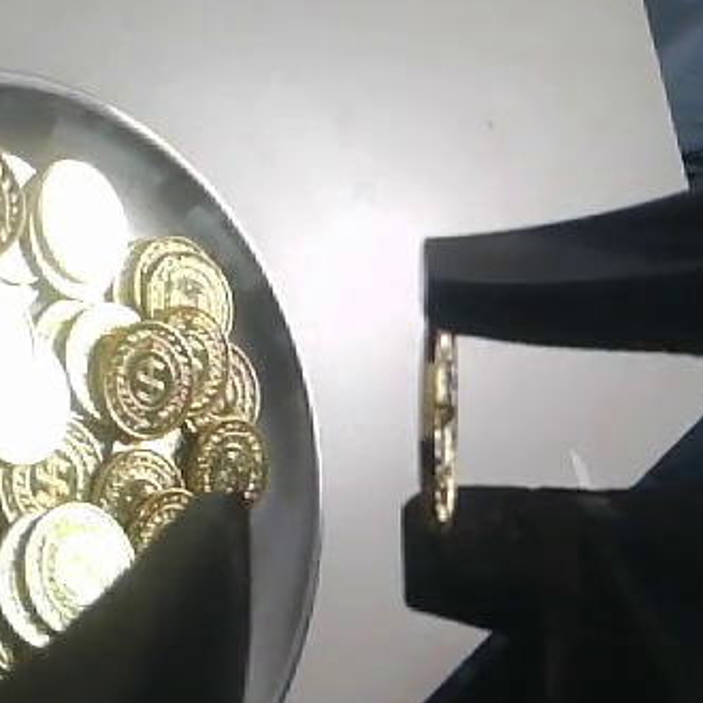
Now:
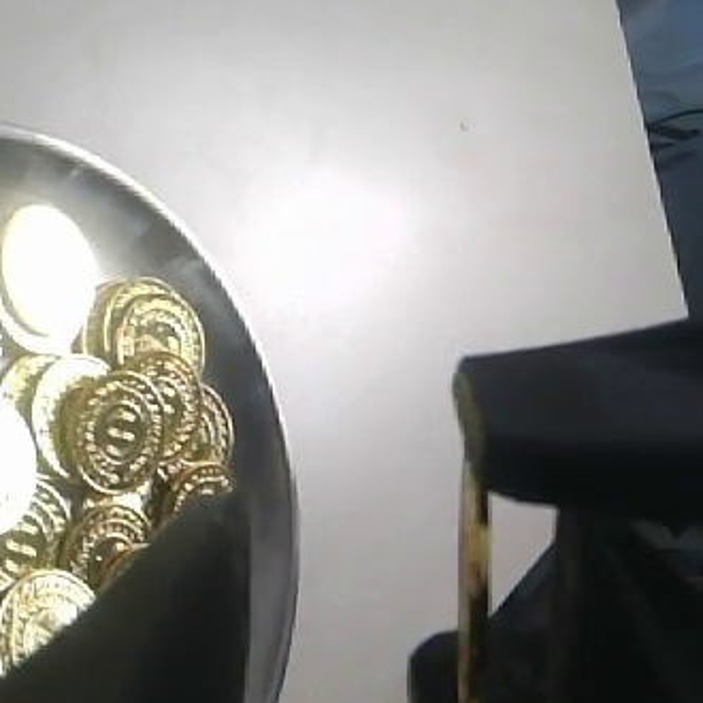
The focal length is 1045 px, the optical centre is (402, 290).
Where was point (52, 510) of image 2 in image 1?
[84, 448]
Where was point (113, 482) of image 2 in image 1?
[143, 426]
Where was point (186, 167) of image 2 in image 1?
[216, 139]
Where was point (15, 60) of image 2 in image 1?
[55, 27]
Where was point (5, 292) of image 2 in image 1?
[41, 237]
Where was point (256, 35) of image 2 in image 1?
[286, 21]
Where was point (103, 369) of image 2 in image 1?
[134, 319]
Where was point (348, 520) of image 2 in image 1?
[374, 491]
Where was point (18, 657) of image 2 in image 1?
[49, 582]
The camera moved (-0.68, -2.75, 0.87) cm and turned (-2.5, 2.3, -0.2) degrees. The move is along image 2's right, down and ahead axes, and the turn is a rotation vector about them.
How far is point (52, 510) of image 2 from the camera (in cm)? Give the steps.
Match in image 1: (84, 448)
Lens distortion: small
Corrected for the turn = (84, 448) rotated by (2.5, -2.3, 0.2) degrees = (39, 402)
Shift in y = 402 - 510 = -108 px
Pixels from centre = 402 - 290 = 112 px
Depth = (focal length * move down - pixels from centre * move ahead) / shift = (1045 * (-2.75) - 112 * 0.87) / (-108) = (-2873.75 - 97.44) / (-108) = -2971.19 / (-108) = 27.5 cm
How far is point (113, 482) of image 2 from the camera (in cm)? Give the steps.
Match in image 1: (143, 426)
Lens distortion: small
Corrected for the turn = (143, 426) rotated by (2.5, -2.3, 0.2) degrees = (99, 380)
Shift in y = 380 - 482 = -102 px
Pixels from centre = 380 - 290 = 90 px
Depth = (focal length * move down - pixels from centre * move ahead) / shift = (1045 * (-2.75) - 90 * 0.87) / (-102) = (-2873.75 - 78.3) / (-102) = -2952.05 / (-102) = 28.9 cm
